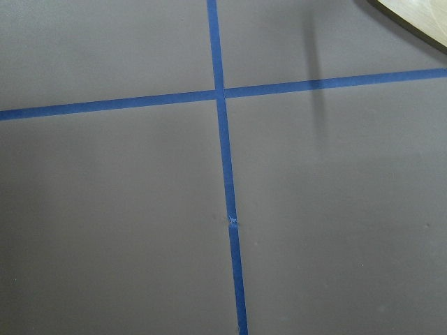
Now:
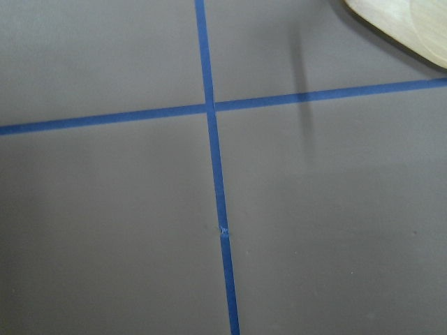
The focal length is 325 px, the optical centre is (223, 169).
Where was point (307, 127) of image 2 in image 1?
[320, 115]
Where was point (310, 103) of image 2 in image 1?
[323, 91]
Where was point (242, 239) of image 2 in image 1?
[250, 229]
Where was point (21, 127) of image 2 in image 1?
[24, 112]
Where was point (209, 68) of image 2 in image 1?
[219, 53]
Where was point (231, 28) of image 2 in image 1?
[243, 11]
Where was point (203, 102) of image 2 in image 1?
[213, 88]
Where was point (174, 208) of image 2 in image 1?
[182, 197]
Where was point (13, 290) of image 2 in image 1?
[16, 280]
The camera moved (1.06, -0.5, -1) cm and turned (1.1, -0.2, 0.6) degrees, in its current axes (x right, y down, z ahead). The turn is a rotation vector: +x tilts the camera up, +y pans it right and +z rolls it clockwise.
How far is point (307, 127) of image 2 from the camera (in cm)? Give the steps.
Match in image 1: (320, 115)
Lens distortion: small
Without the rotation = (320, 115) rotated by (-1.1, 0.2, -0.6) degrees = (320, 120)
Shift in x = 320 - 307 = 13 px
Pixels from centre = 320 - 223 = 97 px
Depth = (focal length * move right - pixels from centre * move ahead) / shift = (325 * 1.06 - 97 * (-1)) / 13 = (344.5 - (-97)) / 13 = 441.5 / 13 = 34.0 cm
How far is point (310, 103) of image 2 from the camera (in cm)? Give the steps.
Match in image 1: (323, 91)
Lens distortion: small
Without the rotation = (323, 91) rotated by (-1.1, 0.2, -0.6) degrees = (323, 96)
Shift in x = 323 - 310 = 13 px
Pixels from centre = 323 - 223 = 100 px
Depth = (focal length * move right - pixels from centre * move ahead) / shift = (325 * 1.06 - 100 * (-1)) / 13 = (344.5 - (-100)) / 13 = 444.5 / 13 = 34.2 cm
